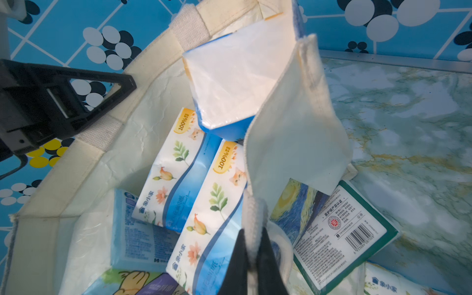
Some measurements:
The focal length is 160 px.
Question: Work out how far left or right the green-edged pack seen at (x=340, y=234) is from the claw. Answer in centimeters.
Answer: 13.5 cm right.

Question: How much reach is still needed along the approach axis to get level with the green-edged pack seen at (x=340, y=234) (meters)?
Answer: The green-edged pack seen at (x=340, y=234) is 0.096 m ahead.

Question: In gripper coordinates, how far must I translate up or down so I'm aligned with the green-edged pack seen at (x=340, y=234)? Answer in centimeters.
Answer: The gripper's vertical error to the green-edged pack seen at (x=340, y=234), expressed in its own frame, is 12.7 cm down.

